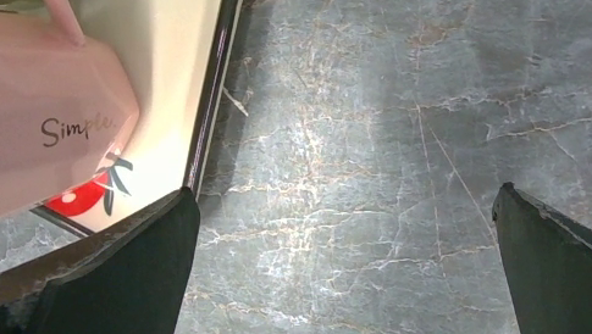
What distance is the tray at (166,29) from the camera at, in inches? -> 9.2 inches
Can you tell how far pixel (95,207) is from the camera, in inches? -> 10.6 inches
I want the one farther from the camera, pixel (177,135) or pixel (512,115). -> pixel (177,135)
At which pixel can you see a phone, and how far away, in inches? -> There isn't a phone in this view.
